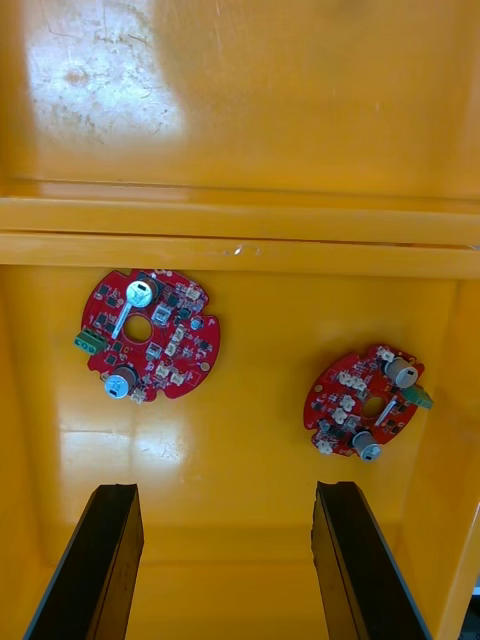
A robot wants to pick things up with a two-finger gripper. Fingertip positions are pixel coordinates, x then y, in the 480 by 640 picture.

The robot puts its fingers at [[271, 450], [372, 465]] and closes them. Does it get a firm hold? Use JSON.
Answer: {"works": false, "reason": "slips"}

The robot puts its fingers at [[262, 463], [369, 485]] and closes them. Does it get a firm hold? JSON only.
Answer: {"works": false, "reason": "misses"}

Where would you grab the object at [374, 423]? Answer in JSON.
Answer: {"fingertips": [[297, 381], [408, 413]]}

